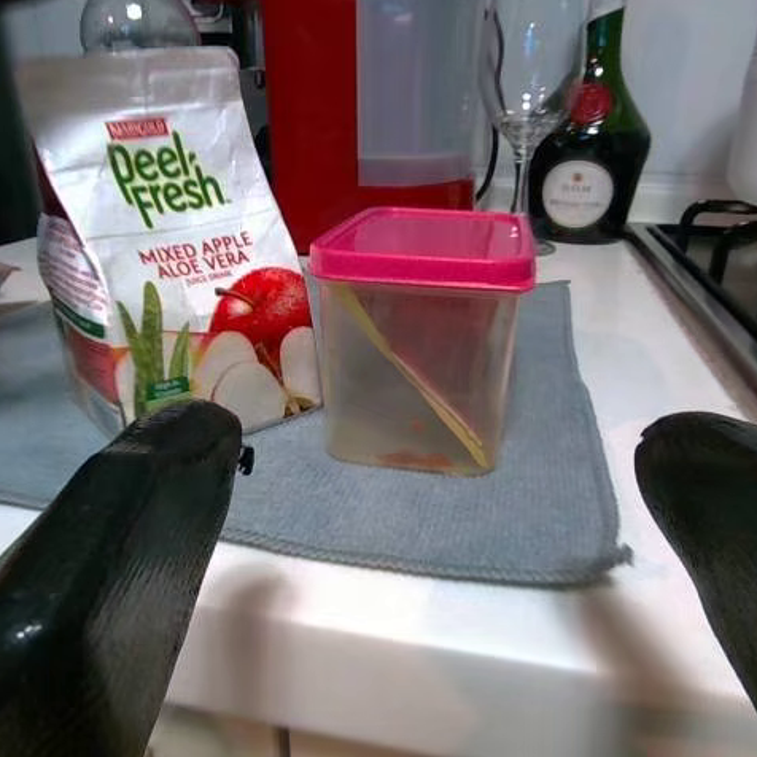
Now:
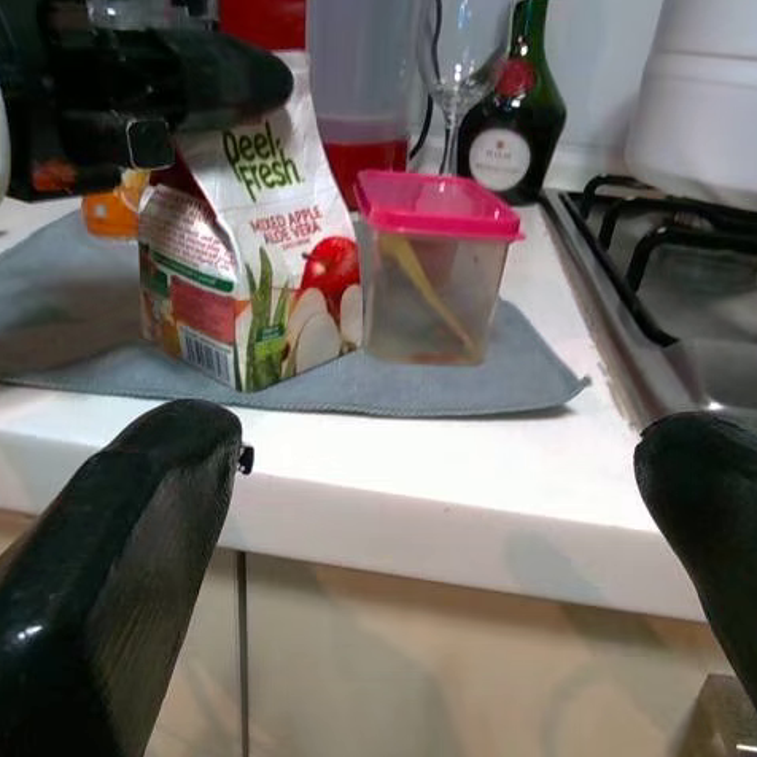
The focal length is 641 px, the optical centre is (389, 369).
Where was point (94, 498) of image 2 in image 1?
on the gripper
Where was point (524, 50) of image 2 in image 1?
[598, 72]
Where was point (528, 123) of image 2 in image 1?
[608, 151]
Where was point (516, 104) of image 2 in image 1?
[593, 131]
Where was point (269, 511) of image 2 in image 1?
[302, 666]
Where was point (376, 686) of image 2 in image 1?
out of view
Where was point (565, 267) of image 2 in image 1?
[671, 309]
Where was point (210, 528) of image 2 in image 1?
on the gripper
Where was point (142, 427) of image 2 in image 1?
on the gripper
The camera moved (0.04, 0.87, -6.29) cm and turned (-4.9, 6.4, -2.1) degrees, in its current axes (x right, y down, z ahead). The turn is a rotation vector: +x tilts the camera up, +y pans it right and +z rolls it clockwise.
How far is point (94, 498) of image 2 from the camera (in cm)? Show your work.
Same point in image 1: it moves with the camera, so can't triangulate
Estimated depth ≈ 6.6 cm
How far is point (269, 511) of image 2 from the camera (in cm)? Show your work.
Same point in image 1: (302, 666)
Lens distortion: small
Corrected for the turn = (302, 666) rotated by (4.9, -6.4, 2.1) degrees = (222, 603)
Shift in y = 603 - 511 = 92 px
Pixels from centre = 603 - 369 = 234 px
Depth = (focal length × move down - pixels from centre × move ahead) / shift = (641 × 0.87 - 234 × (-6.29)) / 92 = (557.67 - (-1471.86)) / 92 = 2029.53 / 92 = 22.1 cm
